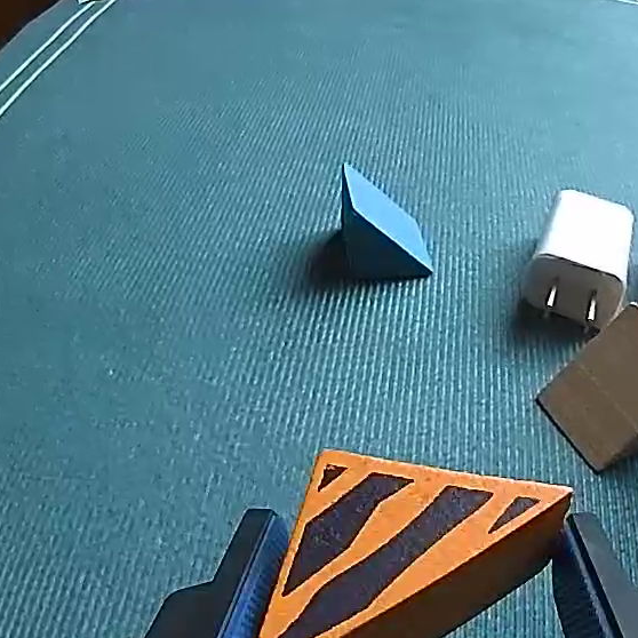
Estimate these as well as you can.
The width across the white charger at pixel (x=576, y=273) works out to 2.8 centimeters.
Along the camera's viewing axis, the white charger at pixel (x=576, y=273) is 20.8 centimeters out.
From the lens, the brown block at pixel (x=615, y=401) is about 18.1 centimeters away.
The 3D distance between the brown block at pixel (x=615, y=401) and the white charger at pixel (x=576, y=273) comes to 4.5 centimeters.
